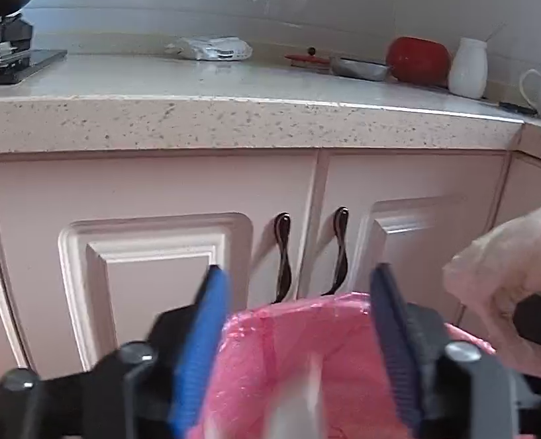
Operator: Is pixel (524, 253) farther from the camera than pixel (348, 377), or is it the other way around?
Robot: pixel (348, 377)
Operator: From this vantage point, how far off is pixel (253, 319) (cm)? Round it.
Robot: around 27cm
Operator: How far back from the lens is the pink-lined bin @ (274, 336) (cm)? Round it.
Robot: around 28cm
